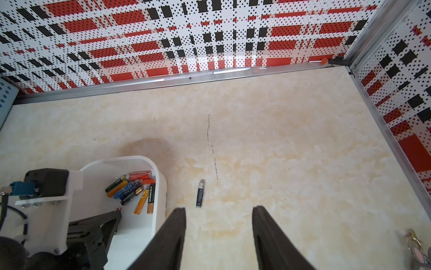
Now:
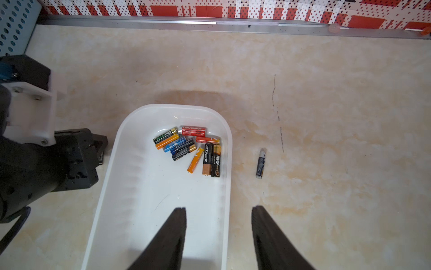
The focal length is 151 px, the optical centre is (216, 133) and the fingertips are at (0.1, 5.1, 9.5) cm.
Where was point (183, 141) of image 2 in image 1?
[130, 186]
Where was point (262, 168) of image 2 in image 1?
[201, 198]
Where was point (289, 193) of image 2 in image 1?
[223, 216]
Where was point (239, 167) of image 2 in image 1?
[180, 200]
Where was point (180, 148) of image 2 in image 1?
[128, 193]
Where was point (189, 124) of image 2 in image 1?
[135, 170]
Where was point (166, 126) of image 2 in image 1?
[116, 175]
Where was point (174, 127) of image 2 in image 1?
[122, 174]
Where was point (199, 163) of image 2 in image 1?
[145, 203]
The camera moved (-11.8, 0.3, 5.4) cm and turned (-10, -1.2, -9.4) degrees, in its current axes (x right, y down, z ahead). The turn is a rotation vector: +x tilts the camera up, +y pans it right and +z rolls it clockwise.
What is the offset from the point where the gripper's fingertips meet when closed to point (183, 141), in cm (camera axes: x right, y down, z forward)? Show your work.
Same point in image 1: (130, 186)
Lens distortion: small
With the camera's turn undone = (130, 186) rotated by (10, 1.2, 9.4) degrees = (132, 144)
Parallax in x = 132 - 183 = -51 px
Pixels from centre = 132 - 216 = -84 px
Depth = (focal length * move right - pixels from centre * move ahead) / parallax = (151 * (-11.8) - (-84) * 5.4) / (-51) = (-1781.8 - (-453.6)) / (-51) = -1328.2 / (-51) = 26.0 cm
Right of the camera = (x - centre x) * depth / focal length = (183 - 216) * 26.0 / 151 = -5.7 cm
Down from the camera = (y - centre y) * depth / focal length = (141 - 133) * 26.0 / 151 = 1.4 cm
From the fingertips = (right, down, depth) - fingertips = (-5.7, 1.4, 26.0) - (0.1, 5.1, 9.5) = (-5.8, -3.7, 16.5) cm
Would the fingertips close on that exact spot? no
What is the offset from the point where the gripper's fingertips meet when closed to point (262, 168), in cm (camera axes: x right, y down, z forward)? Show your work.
Same point in image 1: (201, 198)
Lens distortion: small
With the camera's turn undone = (201, 198) rotated by (10, 1.2, 9.4) degrees = (197, 166)
Parallax in x = 197 - 262 = -65 px
Pixels from centre = 197 - 216 = -19 px
Depth = (focal length * move right - pixels from centre * move ahead) / parallax = (151 * (-11.8) - (-19) * 5.4) / (-65) = (-1781.8 - (-102.6)) / (-65) = -1679.2 / (-65) = 25.8 cm
Right of the camera: about 7.8 cm
Down from the camera: about 5.6 cm
From the fingertips = (right, down, depth) - fingertips = (7.8, 5.6, 25.8) - (0.1, 5.1, 9.5) = (7.7, 0.5, 16.3) cm
Would the fingertips close on that exact spot? no
